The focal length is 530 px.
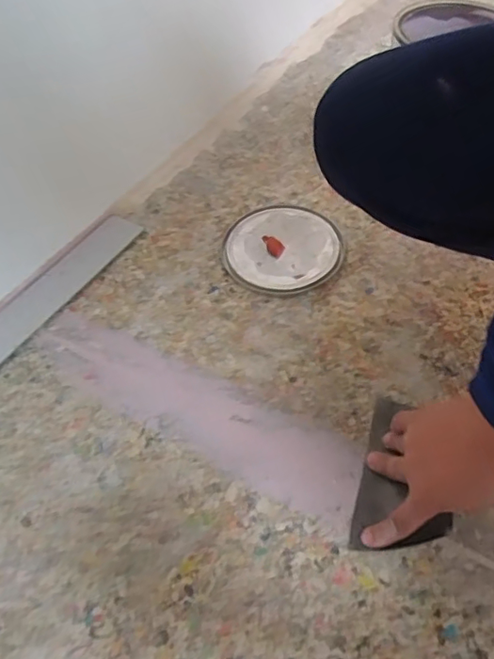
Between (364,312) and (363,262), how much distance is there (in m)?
0.079

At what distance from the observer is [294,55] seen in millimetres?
942

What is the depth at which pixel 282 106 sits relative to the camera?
33.71 inches

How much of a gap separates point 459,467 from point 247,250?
1.264 ft

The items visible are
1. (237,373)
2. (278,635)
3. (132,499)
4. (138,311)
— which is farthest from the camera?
(138,311)

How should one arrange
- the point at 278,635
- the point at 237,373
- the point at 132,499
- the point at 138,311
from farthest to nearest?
the point at 138,311 → the point at 237,373 → the point at 132,499 → the point at 278,635

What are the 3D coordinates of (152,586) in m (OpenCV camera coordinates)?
(-0.072, 0.205, 0.466)

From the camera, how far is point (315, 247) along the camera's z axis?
0.660 metres

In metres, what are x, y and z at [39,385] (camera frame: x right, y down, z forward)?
(-0.209, 0.053, 0.587)

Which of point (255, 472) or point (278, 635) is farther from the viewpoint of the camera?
point (255, 472)

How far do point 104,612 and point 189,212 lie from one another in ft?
1.525

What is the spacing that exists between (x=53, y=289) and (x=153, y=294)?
116 millimetres

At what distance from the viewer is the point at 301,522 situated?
1.581 feet

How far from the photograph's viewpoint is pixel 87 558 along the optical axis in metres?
0.484

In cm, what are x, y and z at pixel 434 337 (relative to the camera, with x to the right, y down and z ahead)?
(21.3, 0.7, 58.2)

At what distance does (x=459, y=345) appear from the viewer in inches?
22.50

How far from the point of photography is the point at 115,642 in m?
0.445

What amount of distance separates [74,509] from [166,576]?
103 millimetres

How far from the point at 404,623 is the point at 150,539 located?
21.9 cm

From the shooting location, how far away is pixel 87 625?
0.454 m

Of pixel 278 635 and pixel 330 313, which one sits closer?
pixel 278 635

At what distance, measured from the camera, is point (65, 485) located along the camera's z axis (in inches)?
20.57
